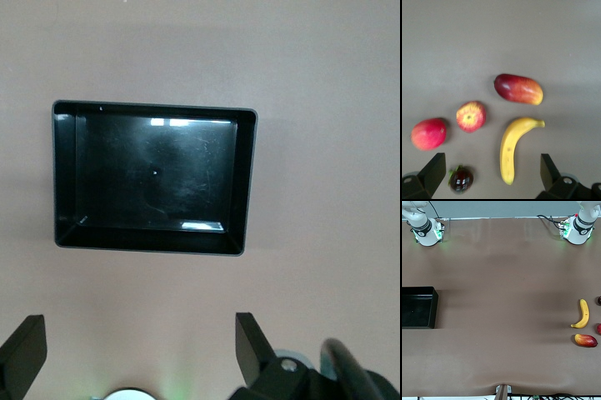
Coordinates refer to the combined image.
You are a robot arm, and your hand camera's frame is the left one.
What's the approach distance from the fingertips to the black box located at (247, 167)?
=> Approximately 15.4 in.
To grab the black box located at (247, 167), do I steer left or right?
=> Right.
